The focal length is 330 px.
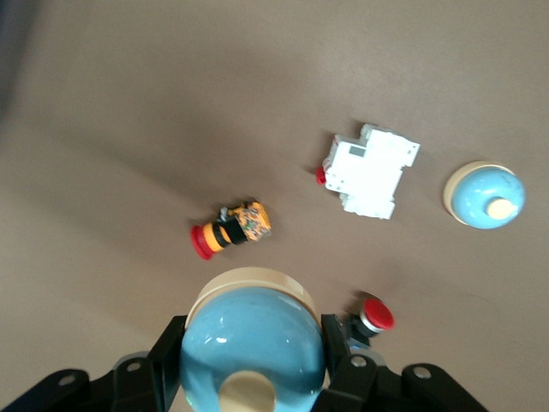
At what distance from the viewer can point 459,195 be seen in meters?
0.309

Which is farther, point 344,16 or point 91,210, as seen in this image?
point 91,210

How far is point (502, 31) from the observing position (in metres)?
0.273

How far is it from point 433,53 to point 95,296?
1.472 feet

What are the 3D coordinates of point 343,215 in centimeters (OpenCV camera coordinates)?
(7.0, 0.9, 34.5)

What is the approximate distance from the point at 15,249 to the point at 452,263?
0.499 metres

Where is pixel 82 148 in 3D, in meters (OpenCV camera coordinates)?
(-0.195, -0.060, 0.332)

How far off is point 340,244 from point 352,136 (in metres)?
0.116

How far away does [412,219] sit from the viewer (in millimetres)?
343

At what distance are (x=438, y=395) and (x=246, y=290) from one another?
0.075 meters

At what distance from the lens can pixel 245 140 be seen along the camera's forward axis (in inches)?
12.60

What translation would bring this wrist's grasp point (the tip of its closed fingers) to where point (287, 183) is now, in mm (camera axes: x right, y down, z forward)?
(22, -84, 171)

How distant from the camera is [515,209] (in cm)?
29.1

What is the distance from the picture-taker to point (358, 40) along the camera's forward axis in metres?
0.282

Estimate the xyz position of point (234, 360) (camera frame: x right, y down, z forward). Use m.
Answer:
(-0.015, 0.055, 0.119)

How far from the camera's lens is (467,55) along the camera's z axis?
281 millimetres

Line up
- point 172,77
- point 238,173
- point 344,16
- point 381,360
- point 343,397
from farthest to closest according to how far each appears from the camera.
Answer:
point 381,360
point 238,173
point 172,77
point 344,16
point 343,397

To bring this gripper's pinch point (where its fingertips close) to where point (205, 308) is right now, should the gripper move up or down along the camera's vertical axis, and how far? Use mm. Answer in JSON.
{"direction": "up", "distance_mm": 19}

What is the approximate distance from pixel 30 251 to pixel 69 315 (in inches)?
3.81

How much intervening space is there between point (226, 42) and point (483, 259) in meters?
0.341

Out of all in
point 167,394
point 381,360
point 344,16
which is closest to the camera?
point 167,394

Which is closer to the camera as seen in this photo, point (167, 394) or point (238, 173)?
point (167, 394)

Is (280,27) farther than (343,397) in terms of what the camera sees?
Yes

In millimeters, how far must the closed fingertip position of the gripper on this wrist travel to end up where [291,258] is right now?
206

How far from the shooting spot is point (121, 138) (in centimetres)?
32.6

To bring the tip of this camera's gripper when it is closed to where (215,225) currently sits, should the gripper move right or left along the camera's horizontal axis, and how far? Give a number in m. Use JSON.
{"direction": "left", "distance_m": 0.050}

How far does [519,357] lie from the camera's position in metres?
0.404
